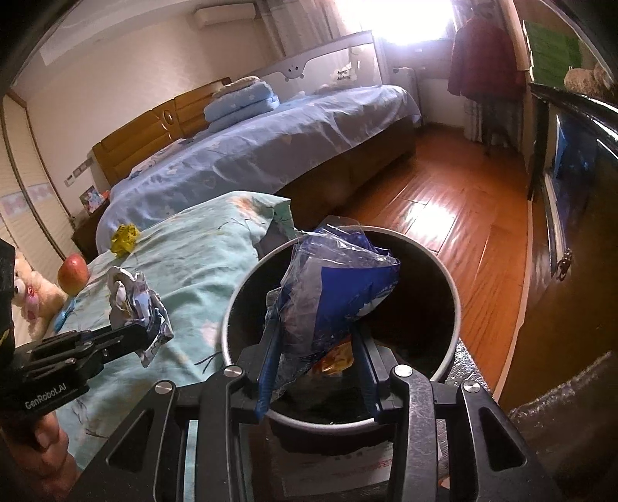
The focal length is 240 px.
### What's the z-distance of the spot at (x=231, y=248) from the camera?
Approximately 27.2 cm.

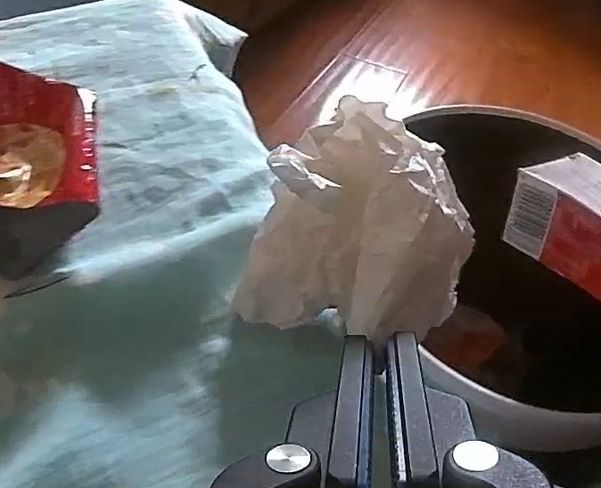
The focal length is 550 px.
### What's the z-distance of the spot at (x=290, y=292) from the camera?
Approximately 13.7 cm.

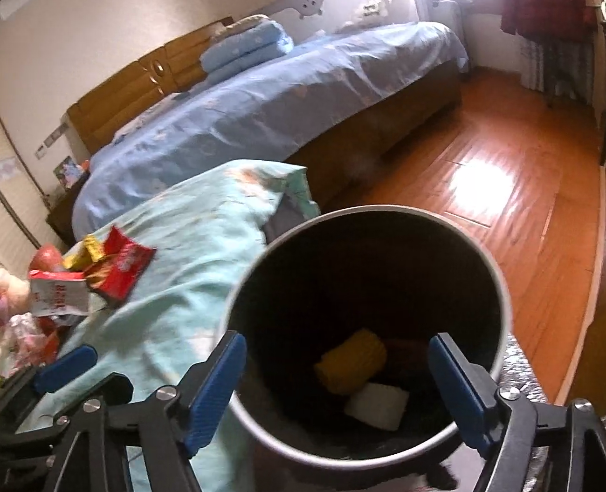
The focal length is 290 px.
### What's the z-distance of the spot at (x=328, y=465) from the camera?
Approximately 11.3 cm.

